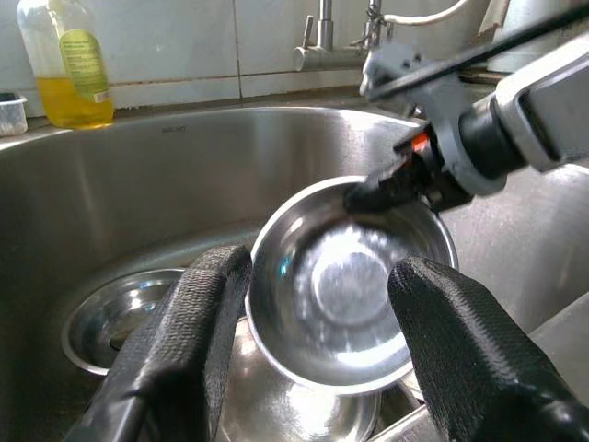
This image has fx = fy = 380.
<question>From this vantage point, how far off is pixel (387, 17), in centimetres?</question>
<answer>50.2</answer>
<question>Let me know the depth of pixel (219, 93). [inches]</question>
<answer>21.3</answer>
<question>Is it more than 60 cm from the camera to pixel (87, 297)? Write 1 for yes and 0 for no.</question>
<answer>0</answer>
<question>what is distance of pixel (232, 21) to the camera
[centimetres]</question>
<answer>51.4</answer>
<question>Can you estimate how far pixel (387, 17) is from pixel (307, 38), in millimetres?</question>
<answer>125</answer>
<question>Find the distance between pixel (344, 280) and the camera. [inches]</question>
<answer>11.3</answer>
